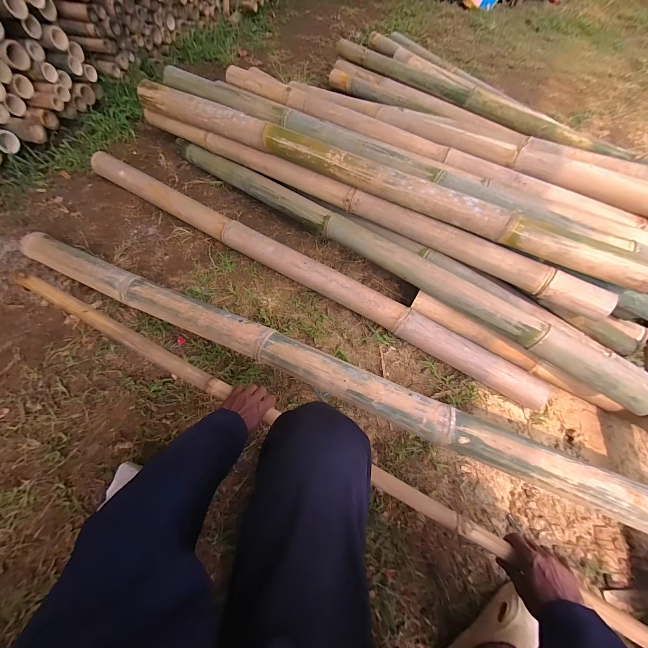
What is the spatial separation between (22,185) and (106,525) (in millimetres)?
1299

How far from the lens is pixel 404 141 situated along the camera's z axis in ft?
3.16

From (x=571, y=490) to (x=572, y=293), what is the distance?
1.500 ft

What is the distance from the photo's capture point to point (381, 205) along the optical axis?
2.796ft

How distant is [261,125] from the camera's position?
882mm

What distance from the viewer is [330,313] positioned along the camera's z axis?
0.91 meters

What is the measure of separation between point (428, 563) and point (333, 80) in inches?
68.64

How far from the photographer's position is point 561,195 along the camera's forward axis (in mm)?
873

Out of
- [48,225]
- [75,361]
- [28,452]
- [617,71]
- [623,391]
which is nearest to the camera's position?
[623,391]

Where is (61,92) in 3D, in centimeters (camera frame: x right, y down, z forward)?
(-92.8, -81.9, 105.5)

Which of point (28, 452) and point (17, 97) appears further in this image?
point (17, 97)

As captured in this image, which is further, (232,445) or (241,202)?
(241,202)

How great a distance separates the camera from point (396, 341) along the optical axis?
0.85 m

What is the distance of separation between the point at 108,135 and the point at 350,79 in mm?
1014

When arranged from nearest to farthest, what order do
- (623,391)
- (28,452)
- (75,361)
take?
(623,391) → (28,452) → (75,361)

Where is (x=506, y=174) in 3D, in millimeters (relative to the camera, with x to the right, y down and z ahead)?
(558, -459, 913)

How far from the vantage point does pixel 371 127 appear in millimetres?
992

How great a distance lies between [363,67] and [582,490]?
1.66 meters

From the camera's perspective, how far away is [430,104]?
1.18 m

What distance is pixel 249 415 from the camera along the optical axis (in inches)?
21.69

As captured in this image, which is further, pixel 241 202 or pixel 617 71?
pixel 617 71

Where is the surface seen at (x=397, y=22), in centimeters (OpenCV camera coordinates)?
(48.7, -200.9, 198.4)

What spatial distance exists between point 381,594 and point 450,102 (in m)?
1.56
